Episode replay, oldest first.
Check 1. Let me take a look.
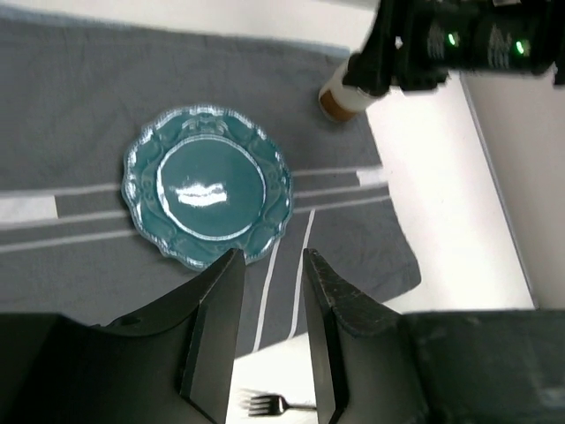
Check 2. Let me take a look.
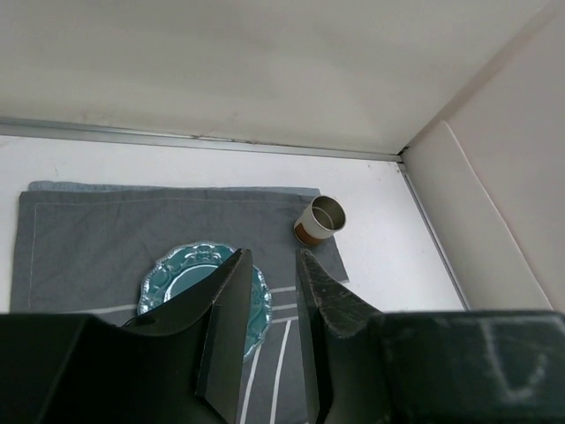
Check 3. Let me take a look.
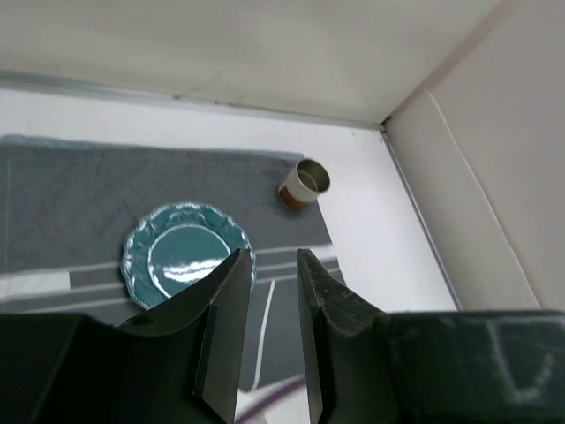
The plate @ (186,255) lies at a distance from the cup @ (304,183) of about 10.7 inches.
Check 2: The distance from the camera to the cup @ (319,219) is 27.0 inches.
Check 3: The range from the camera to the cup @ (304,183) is 27.0 inches.
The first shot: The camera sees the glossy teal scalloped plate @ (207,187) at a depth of 16.6 inches.
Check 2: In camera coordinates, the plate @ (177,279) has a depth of 21.3 inches.
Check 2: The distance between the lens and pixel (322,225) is 26.9 inches.
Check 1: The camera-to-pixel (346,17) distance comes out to 24.3 inches.
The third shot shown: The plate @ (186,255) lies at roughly 21.4 inches from the camera.
